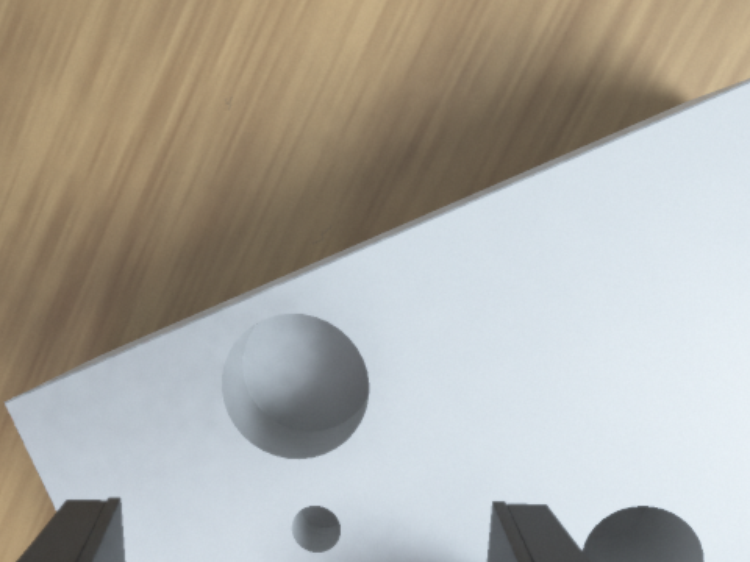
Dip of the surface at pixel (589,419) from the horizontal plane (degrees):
0°
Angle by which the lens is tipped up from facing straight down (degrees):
6°
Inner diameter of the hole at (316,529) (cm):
1.3 cm
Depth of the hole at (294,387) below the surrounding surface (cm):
2.5 cm
